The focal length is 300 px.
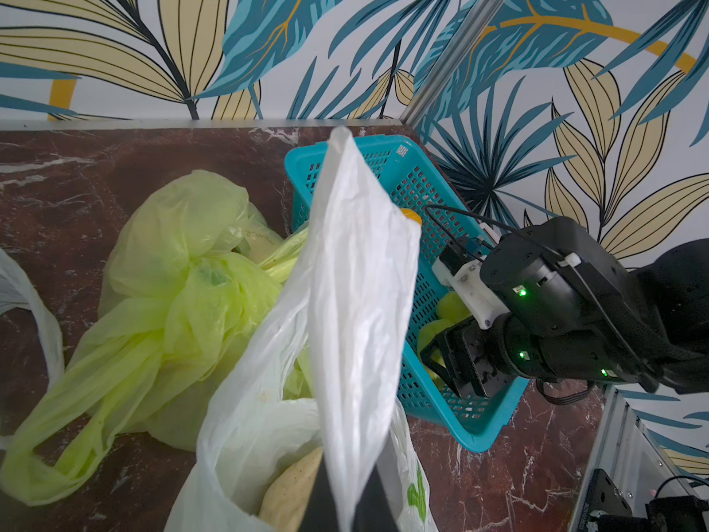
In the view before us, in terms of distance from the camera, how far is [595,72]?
0.532m

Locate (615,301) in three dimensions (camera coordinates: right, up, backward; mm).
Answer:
(167, -21, -196)

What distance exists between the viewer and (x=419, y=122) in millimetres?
788

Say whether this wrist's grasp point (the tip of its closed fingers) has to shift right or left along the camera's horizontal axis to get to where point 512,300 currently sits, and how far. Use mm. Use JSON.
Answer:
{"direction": "right", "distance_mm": 119}

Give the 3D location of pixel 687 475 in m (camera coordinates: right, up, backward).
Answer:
(0.652, -0.384, -0.605)

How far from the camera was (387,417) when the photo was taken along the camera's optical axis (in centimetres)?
8.4

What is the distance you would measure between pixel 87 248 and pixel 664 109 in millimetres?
814

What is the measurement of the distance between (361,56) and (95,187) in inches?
18.60

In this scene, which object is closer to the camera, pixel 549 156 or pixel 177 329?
pixel 177 329

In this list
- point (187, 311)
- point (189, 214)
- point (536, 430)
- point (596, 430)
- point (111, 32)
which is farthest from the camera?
point (596, 430)

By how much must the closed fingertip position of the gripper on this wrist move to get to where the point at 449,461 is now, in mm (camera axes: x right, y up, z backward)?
(122, -178, -282)

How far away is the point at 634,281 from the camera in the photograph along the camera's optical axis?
21.8 cm

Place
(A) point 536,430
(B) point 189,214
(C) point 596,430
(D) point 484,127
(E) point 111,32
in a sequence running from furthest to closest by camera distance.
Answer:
(D) point 484,127 > (C) point 596,430 > (A) point 536,430 > (E) point 111,32 > (B) point 189,214

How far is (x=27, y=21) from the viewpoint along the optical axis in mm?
273

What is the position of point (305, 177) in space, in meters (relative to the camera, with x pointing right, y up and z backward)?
(-0.062, 0.105, -0.374)

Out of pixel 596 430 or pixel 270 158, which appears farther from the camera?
pixel 596 430

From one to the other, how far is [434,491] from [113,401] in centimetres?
34.0

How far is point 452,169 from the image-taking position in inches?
30.03

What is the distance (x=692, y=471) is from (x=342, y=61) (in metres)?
0.988

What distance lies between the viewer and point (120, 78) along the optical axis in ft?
1.162

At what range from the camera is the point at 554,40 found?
55.9cm

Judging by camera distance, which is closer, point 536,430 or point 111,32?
point 111,32

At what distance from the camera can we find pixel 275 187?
44.3 centimetres

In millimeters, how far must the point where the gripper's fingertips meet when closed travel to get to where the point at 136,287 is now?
176

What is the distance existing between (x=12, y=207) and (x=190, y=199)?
0.696 ft

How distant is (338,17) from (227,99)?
0.687ft

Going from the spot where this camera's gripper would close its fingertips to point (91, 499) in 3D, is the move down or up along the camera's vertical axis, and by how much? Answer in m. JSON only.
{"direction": "down", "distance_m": 0.112}
